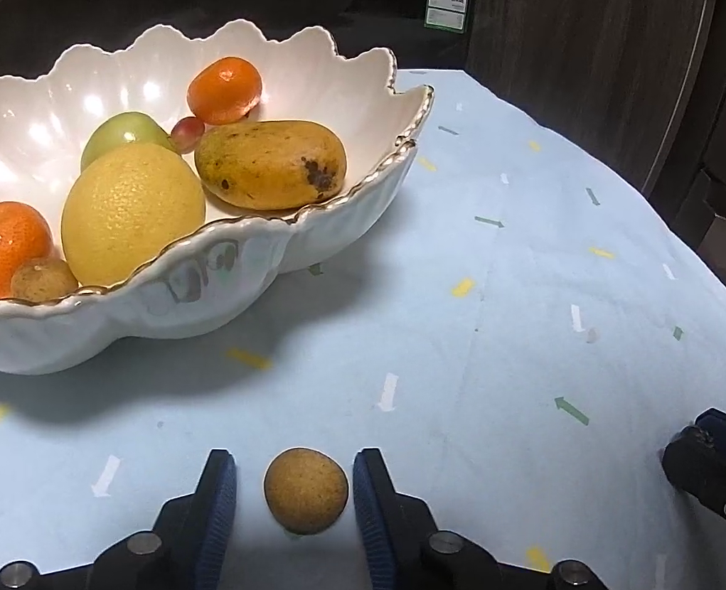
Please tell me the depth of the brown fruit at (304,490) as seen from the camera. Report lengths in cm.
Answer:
Roughly 9.9 centimeters.
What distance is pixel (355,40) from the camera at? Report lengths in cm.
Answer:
Roughly 42.9 centimeters.
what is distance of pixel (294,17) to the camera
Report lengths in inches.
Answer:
Roughly 15.9 inches.
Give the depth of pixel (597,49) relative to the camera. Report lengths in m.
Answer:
Roughly 0.413 meters.
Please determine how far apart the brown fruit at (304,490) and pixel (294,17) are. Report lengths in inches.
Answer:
Roughly 18.5 inches.
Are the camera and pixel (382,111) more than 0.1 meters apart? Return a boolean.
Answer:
True
